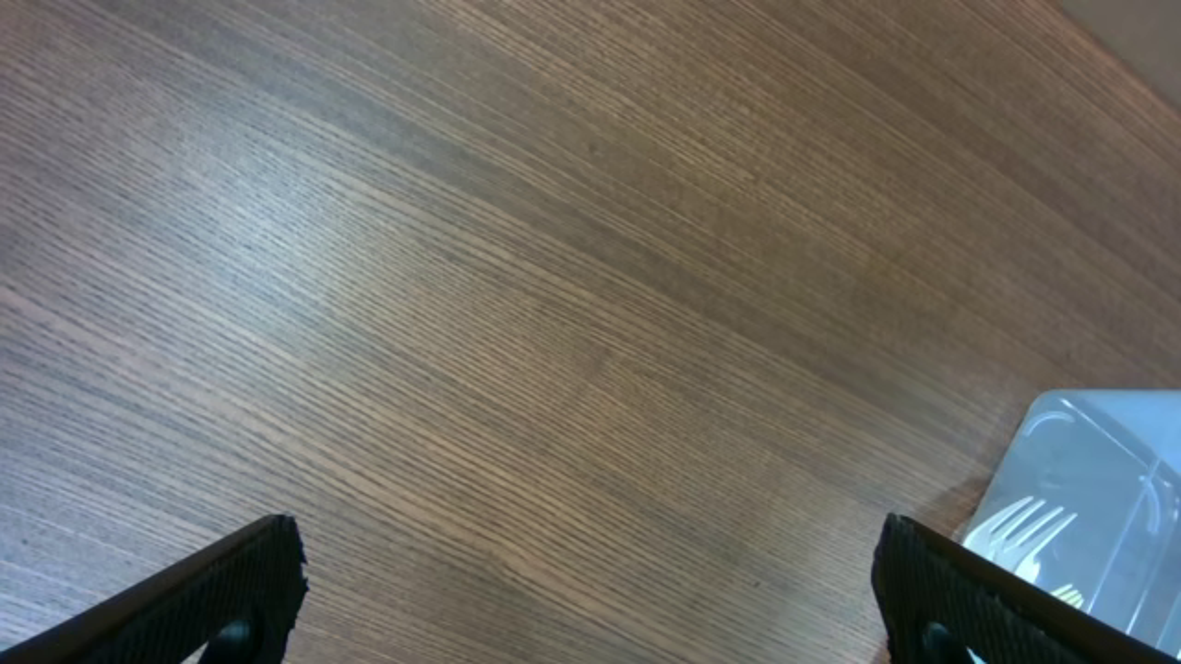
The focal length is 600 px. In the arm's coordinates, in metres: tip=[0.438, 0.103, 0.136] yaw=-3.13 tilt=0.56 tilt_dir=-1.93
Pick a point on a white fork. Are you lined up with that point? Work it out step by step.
White fork: at (1010, 537)
Going straight down, the gripper lands at: (506, 441)
Gap right in the picture ≈ 0.247 m
Gap up in the picture ≈ -0.051 m
Picture right, in the arm's axes = (cos(yaw), sin(yaw)) = (cos(-3.13), sin(-3.13)) = (-1.000, -0.012)
Picture up, in the arm's axes = (-sin(yaw), cos(yaw)) = (0.012, -1.000)
Move = gap right × picture right + gap up × picture up = 0.247 × (-1.000, -0.012) + (-0.051) × (0.012, -1.000) = (-0.248, 0.048) m
Goal = tip + move = (0.438, 0.103) + (-0.248, 0.048) = (0.190, 0.151) m
Length of the move = √((-0.248)² + 0.048²) = 0.253 m
Lined up (within 0.02 m)? 0.253 ≥ 0.02, so no
